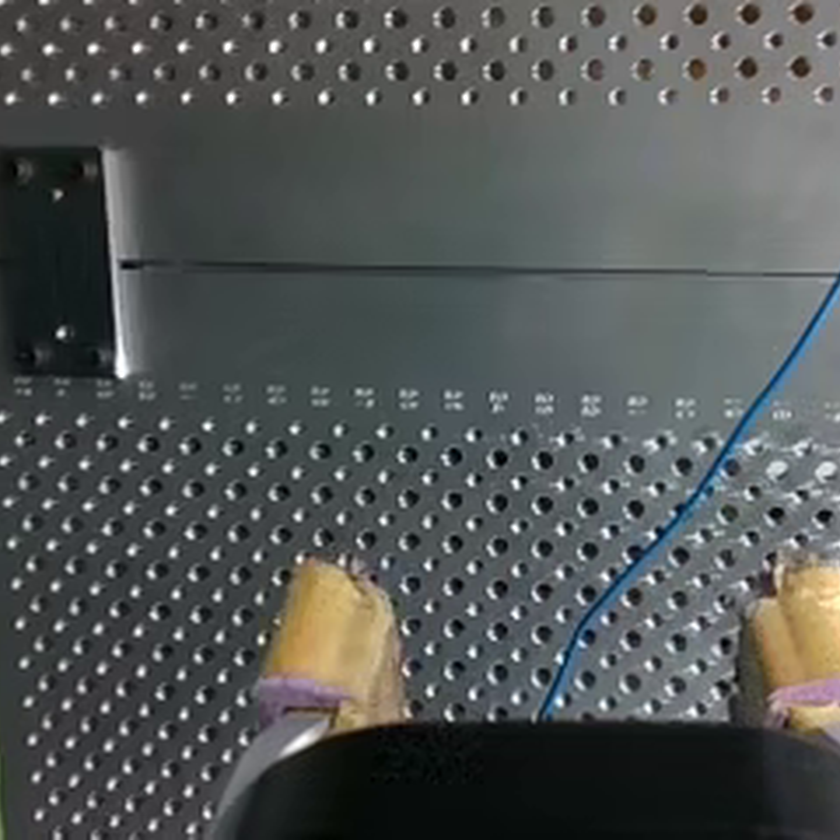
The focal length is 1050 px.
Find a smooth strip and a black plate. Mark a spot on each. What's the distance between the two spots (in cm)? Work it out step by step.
Smooth strip: pixel (512, 229), depth ≈ 43.5 cm
Black plate: pixel (64, 264), depth ≈ 45.9 cm
Offset across the image ≈ 19.5 cm
Depth offset = 45.9 − 43.5 = 2.4 cm
Total distance = √(offset across the image² + depth offset²) = √(19.5² + 2.4²) = 19.6 cm
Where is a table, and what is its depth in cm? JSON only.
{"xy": [250, 474], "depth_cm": 47.2}
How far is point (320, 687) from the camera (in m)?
0.115
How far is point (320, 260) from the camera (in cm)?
44.8
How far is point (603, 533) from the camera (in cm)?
45.7
